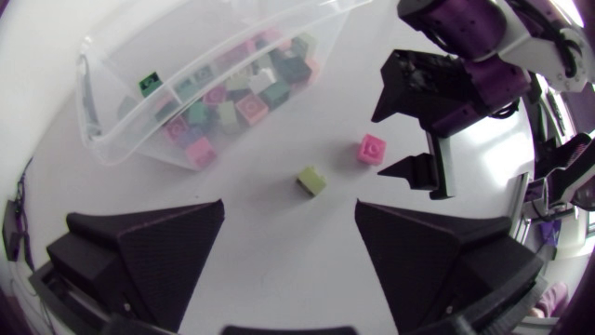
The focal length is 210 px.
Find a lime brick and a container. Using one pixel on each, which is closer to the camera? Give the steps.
Lime brick: at (313, 180), depth ~ 23.5 cm
Container: at (140, 112), depth ~ 9.5 cm
Compare the depths: 9.5 < 23.5
Answer: container
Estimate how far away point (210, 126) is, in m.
0.19
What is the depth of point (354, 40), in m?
0.35
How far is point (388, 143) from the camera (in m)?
0.29
